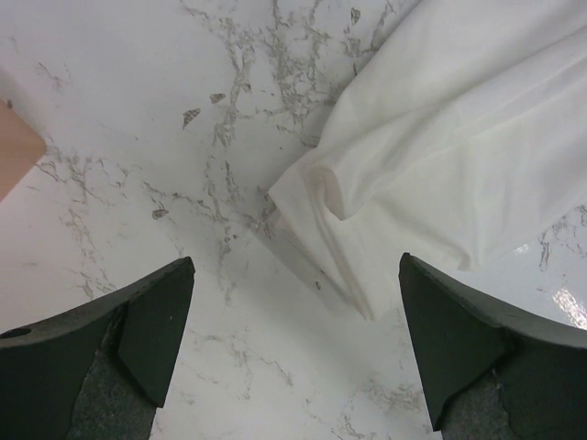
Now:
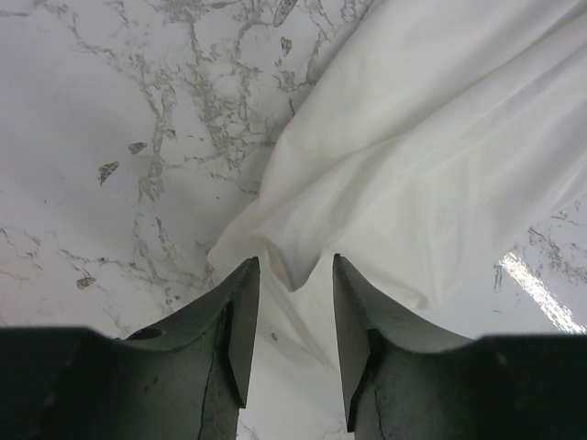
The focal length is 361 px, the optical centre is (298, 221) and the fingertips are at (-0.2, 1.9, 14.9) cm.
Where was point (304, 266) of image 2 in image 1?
[357, 198]
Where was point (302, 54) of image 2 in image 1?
[368, 24]
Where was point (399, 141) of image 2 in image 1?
[454, 100]
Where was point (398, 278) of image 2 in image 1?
[442, 232]
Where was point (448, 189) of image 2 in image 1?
[498, 154]
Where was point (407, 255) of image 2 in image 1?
[453, 212]
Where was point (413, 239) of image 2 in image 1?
[459, 198]
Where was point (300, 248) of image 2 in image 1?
[354, 183]
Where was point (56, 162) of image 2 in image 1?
[149, 105]
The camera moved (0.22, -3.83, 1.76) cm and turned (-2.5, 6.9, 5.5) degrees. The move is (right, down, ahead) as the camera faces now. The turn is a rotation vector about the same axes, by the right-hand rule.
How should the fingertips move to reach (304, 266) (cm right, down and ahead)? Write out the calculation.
Match in image 1: (357, 198)
Lens distortion: small
Without the rotation = (357, 198) rotated by (2.5, -6.9, -5.5) degrees = (310, 179)
Disparity in y = 179 - 266 = -87 px
Pixels from centre = 179 - 221 = -42 px
Depth = (focal length * move down - pixels from centre * move ahead) / disparity = (361 * (-3.83) - (-42) * 1.76) / (-87) = (-1382.63 - (-73.92)) / (-87) = -1308.71 / (-87) = 15.0 cm
Right of the camera = (x - centre x) * depth / focal length = (304 - 298) * 15.0 / 361 = 0.2 cm
Down from the camera = (y - centre y) * depth / focal length = (266 - 221) * 15.0 / 361 = 1.9 cm
Offset = (right, down, depth) - fingertips = (0.2, 1.9, 15.0) - (-0.2, 1.9, 14.9) = (0.4, 0.0, 0.1) cm
Would closing now pinch that exact spot? yes
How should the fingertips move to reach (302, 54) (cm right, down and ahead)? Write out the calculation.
Match in image 1: (368, 24)
Lens distortion: small
Without the rotation = (368, 24) rotated by (2.5, -6.9, -5.5) degrees = (305, 2)
Disparity in y = 2 - 54 = -52 px
Pixels from centre = 2 - 221 = -219 px
Depth = (focal length * move down - pixels from centre * move ahead) / disparity = (361 * (-3.83) - (-219) * 1.76) / (-52) = (-1382.63 - (-385.44)) / (-52) = -997.19 / (-52) = 19.2 cm
Right of the camera = (x - centre x) * depth / focal length = (302 - 298) * 19.2 / 361 = 0.2 cm
Down from the camera = (y - centre y) * depth / focal length = (54 - 221) * 19.2 / 361 = -8.9 cm
Offset = (right, down, depth) - fingertips = (0.2, -8.9, 19.2) - (-0.2, 1.9, 14.9) = (0.4, -10.8, 4.3) cm
Would closing now pinch that exact spot? no
